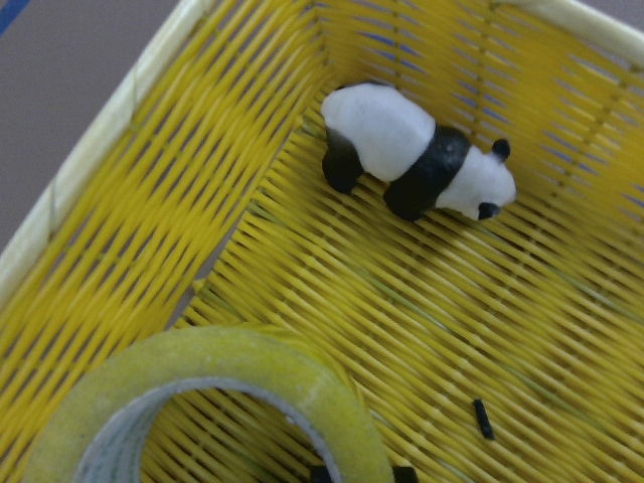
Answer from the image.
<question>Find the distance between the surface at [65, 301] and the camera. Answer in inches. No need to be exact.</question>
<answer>7 in</answer>
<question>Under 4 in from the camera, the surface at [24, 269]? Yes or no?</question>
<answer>no</answer>
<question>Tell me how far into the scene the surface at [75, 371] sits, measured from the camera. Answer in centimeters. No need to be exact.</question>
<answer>18 cm</answer>
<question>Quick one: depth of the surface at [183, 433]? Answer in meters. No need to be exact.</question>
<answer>0.20 m</answer>
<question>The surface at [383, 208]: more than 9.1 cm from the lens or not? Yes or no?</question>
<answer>yes</answer>
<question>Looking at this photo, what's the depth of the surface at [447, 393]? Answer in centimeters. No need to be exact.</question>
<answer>19 cm</answer>
